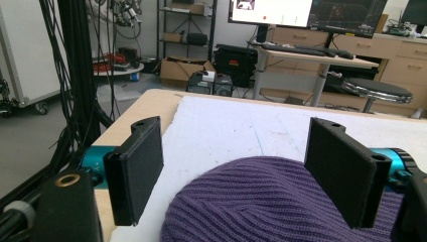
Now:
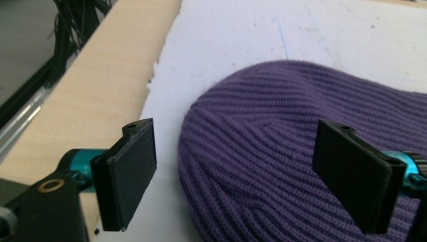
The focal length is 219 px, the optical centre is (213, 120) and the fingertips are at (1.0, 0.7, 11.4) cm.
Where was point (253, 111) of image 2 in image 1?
[231, 198]
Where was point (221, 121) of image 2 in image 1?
[201, 207]
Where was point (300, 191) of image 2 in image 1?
out of view
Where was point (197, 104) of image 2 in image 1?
[181, 192]
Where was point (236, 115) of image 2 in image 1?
[216, 201]
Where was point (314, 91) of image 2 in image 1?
[286, 180]
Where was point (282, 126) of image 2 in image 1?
[258, 211]
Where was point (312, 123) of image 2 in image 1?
[285, 207]
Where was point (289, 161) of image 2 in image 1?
out of view
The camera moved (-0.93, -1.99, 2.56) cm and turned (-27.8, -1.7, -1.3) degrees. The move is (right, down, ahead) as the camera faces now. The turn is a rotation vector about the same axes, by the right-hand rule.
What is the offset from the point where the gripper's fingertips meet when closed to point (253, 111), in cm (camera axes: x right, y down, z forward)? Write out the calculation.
In image 1: (231, 198)
Lens distortion: small
Without the rotation = (231, 198) rotated by (27.8, 1.7, 1.3) degrees = (236, 89)
Shift in y = 89 - 111 = -22 px
Pixels from centre = 89 - 120 = -31 px
Depth = (focal length * move down - pixels from centre * move ahead) / shift = (219 * (-1.99) - (-31) * 2.56) / (-22) = (-435.81 - (-79.36)) / (-22) = -356.45 / (-22) = 16.2 cm
Right of the camera = (x - centre x) * depth / focal length = (253 - 213) * 16.2 / 219 = 3.0 cm
Down from the camera = (y - centre y) * depth / focal length = (111 - 120) * 16.2 / 219 = -0.7 cm
Offset = (right, down, depth) - fingertips = (3.0, -0.7, 16.2) - (1.0, 0.7, 11.4) = (2.0, -1.4, 4.8) cm
Between the fingers? no
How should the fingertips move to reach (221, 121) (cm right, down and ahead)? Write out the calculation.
In image 1: (201, 207)
Lens distortion: small
Without the rotation = (201, 207) rotated by (27.8, 1.7, 1.3) degrees = (208, 96)
Shift in y = 96 - 121 = -25 px
Pixels from centre = 96 - 120 = -24 px
Depth = (focal length * move down - pixels from centre * move ahead) / shift = (219 * (-1.99) - (-24) * 2.56) / (-25) = (-435.81 - (-61.44)) / (-25) = -374.37 / (-25) = 15.0 cm
Right of the camera = (x - centre x) * depth / focal length = (221 - 213) * 15.0 / 219 = 0.5 cm
Down from the camera = (y - centre y) * depth / focal length = (121 - 120) * 15.0 / 219 = 0.1 cm
Offset = (right, down, depth) - fingertips = (0.5, 0.1, 15.0) - (1.0, 0.7, 11.4) = (-0.5, -0.6, 3.6) cm
Between the fingers? no
